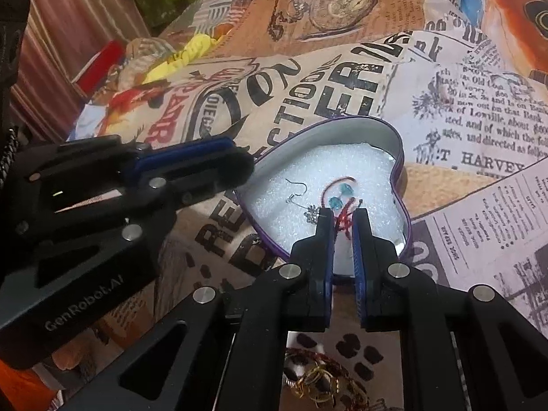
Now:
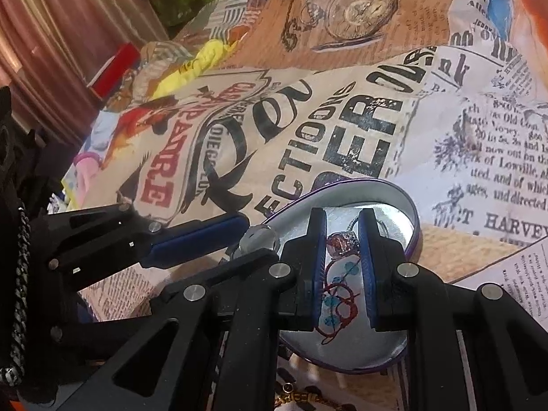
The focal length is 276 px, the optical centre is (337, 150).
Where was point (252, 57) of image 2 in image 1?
[240, 47]
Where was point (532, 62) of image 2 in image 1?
[501, 48]
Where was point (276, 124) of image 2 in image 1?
[268, 94]
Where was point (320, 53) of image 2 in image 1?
[305, 42]
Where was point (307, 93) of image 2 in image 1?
[296, 68]
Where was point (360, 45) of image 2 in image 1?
[342, 34]
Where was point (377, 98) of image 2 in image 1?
[361, 64]
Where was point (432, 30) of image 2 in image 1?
[408, 20]
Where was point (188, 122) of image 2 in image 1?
[184, 94]
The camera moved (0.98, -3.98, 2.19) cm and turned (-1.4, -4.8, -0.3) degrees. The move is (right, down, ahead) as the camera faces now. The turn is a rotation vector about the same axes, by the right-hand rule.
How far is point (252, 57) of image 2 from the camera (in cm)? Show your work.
Same point in image 1: (240, 47)
Lens distortion: too large to triangulate
Depth by eye: about 45.6 cm
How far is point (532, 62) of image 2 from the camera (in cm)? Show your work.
Same point in image 1: (501, 48)
Lens distortion: too large to triangulate
Depth by eye: about 29.6 cm
